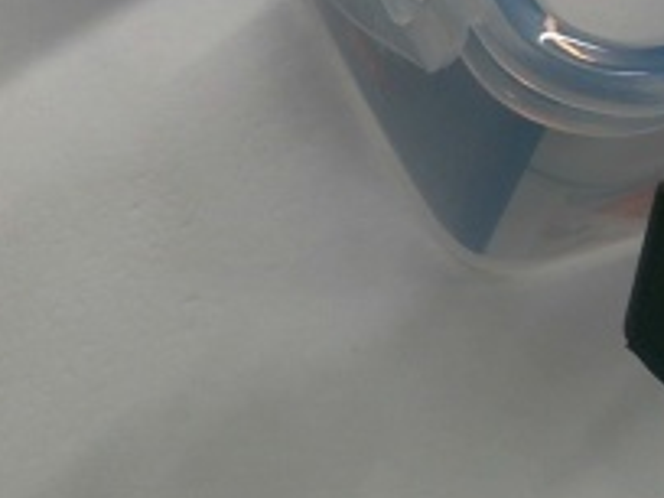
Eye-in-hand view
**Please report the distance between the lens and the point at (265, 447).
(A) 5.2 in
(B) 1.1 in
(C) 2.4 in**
(A) 5.2 in

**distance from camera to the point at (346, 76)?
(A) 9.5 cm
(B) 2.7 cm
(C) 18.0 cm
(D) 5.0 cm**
(C) 18.0 cm

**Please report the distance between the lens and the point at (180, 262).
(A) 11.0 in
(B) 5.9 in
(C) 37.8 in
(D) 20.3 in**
(B) 5.9 in

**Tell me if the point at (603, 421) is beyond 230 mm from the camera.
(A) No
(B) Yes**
(A) No

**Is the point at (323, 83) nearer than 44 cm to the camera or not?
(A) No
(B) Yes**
(B) Yes

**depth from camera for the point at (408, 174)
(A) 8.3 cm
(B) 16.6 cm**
(B) 16.6 cm

